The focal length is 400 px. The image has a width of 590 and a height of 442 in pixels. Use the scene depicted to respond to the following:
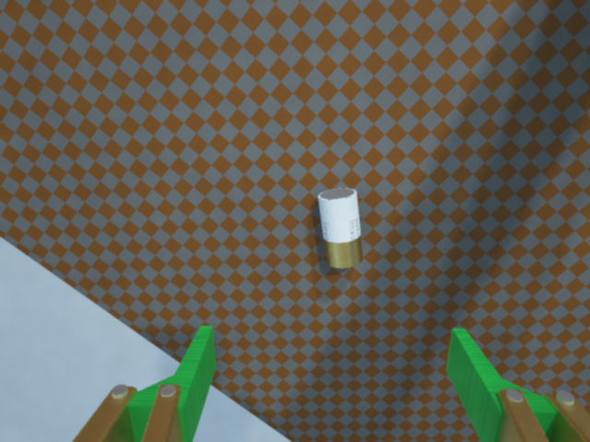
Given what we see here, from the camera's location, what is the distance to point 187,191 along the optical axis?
0.291 metres

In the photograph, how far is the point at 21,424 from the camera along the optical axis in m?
1.386

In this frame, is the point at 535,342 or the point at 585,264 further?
the point at 535,342

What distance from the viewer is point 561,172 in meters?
0.274

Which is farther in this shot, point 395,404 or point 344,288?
point 395,404

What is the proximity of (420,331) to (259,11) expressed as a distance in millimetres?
260

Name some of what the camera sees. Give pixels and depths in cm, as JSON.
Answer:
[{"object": "battery", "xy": [341, 227], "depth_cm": 26.7}]

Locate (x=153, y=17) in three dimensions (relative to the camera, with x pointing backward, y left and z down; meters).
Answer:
(-0.253, 0.088, -0.127)

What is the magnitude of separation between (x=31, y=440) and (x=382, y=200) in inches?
66.19

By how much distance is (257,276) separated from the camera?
0.312 meters

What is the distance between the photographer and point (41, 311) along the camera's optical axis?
1.222 m

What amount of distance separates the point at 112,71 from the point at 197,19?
66 millimetres

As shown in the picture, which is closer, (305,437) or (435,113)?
(435,113)

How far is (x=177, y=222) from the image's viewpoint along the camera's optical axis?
299mm

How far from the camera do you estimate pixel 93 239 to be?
0.307 m

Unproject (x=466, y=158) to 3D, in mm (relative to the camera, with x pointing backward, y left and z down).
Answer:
(-274, -116, -42)

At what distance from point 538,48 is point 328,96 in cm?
13.1

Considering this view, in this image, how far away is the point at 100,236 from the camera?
306 millimetres
